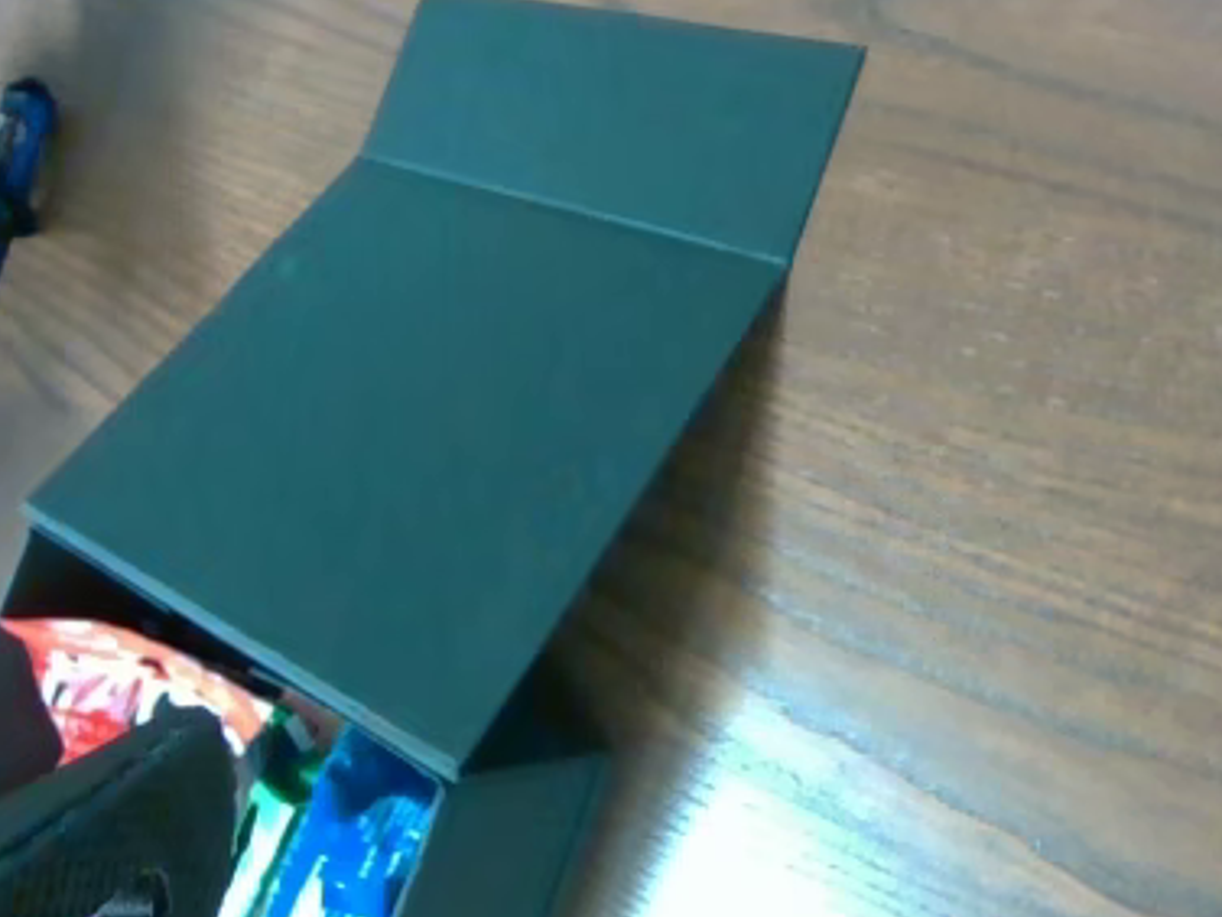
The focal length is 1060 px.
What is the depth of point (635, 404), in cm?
32.6
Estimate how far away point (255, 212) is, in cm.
45.5
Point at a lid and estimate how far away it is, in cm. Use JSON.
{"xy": [362, 476], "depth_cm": 33.1}
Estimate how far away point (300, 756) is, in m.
0.32
